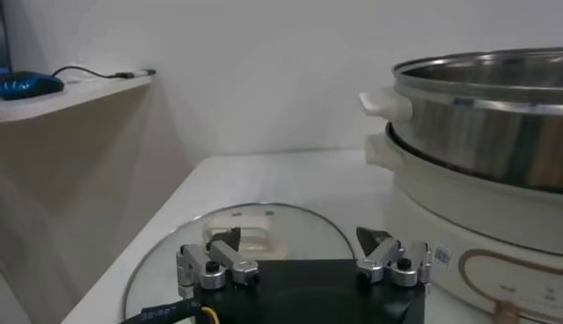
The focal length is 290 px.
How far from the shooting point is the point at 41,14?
630 millimetres

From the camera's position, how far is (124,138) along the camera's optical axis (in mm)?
726

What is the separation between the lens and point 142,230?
458 millimetres

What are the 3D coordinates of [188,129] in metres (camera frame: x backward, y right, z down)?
(-0.707, -0.234, -0.085)

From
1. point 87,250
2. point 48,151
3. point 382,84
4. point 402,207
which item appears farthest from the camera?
point 87,250

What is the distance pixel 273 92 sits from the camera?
65.8cm

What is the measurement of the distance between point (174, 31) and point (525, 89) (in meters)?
0.63

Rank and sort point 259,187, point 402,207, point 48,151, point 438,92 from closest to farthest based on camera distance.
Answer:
point 438,92
point 402,207
point 259,187
point 48,151

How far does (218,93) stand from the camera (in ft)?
2.19

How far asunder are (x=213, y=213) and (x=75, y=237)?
0.65 metres

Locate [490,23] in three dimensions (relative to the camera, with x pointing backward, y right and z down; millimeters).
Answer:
(-567, 409, -280)

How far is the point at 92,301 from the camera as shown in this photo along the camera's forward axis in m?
0.34

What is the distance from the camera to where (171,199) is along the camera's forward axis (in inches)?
21.29

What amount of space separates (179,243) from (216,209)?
0.317ft

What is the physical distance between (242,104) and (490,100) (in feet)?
1.76

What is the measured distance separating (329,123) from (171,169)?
1.386 ft

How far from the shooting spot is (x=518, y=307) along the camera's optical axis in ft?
0.79

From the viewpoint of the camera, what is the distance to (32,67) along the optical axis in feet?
2.22

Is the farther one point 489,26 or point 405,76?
point 489,26

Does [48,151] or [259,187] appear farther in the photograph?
[48,151]

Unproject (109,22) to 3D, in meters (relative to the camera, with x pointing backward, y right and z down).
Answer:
(-0.624, -0.382, -0.310)

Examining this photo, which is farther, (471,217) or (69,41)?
(69,41)

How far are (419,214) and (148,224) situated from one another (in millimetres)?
403
